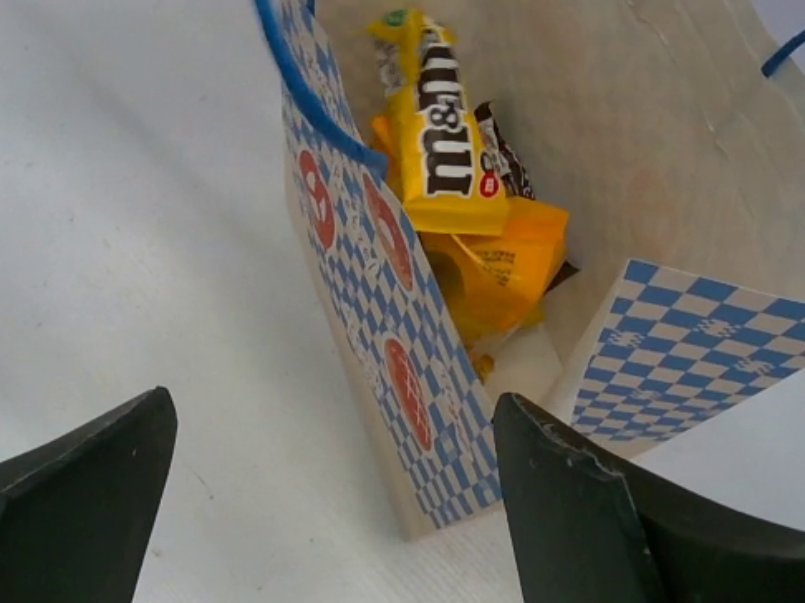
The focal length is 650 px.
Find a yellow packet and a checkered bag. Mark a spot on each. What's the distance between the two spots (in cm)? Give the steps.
Yellow packet: pixel (451, 194), depth ≈ 30.4 cm
Checkered bag: pixel (701, 169), depth ≈ 27.4 cm
Offset across the image ≈ 10.3 cm
Depth offset = 30.4 - 27.4 = 3.0 cm
Distance = √(offset across the image² + depth offset²) = √(10.3² + 3.0²) = 10.7 cm
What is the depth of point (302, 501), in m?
0.436
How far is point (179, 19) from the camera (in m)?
0.585
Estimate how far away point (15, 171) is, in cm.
52.2
